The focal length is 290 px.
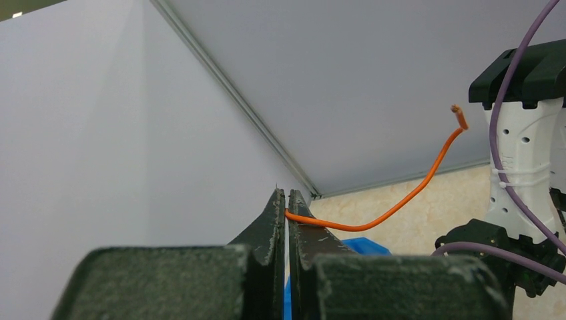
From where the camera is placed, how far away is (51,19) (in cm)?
64.8

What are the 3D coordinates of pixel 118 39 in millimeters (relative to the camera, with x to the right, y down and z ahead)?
(-446, -319, 752)

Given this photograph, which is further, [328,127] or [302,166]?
[302,166]

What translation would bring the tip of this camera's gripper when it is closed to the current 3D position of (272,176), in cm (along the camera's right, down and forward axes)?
(-5.5, 4.1, 91.3)

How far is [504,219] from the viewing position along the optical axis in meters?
0.371

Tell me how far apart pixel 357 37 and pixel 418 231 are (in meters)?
0.534

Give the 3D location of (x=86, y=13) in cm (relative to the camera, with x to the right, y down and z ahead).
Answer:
(-49.9, -36.3, 70.6)

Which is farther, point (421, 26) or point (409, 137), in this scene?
point (409, 137)

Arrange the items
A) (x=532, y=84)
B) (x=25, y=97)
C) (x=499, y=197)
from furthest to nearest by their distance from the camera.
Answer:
1. (x=25, y=97)
2. (x=499, y=197)
3. (x=532, y=84)

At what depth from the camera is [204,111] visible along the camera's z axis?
902 millimetres

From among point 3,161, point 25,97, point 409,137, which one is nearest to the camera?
point 3,161

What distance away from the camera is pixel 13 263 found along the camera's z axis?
504 millimetres

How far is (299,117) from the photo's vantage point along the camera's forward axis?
3.236ft

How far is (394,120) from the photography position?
86.9 cm

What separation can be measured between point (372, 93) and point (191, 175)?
57.0 centimetres

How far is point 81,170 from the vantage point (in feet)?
2.019

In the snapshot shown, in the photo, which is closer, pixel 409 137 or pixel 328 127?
pixel 409 137

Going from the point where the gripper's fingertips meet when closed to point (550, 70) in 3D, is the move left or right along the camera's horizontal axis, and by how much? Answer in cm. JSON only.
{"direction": "right", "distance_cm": 28.6}

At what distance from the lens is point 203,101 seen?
0.912 meters

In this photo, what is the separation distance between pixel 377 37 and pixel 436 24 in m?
0.136

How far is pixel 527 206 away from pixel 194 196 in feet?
2.357

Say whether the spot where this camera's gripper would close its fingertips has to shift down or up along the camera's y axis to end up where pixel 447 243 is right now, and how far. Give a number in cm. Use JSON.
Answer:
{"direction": "down", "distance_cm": 8.4}

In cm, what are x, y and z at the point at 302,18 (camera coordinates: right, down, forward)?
(4.0, -37.9, 76.7)

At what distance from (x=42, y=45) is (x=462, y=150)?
1.101 metres

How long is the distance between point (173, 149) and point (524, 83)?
0.750 m

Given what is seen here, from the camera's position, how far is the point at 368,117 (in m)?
0.894

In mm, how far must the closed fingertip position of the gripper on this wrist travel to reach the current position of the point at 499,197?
356
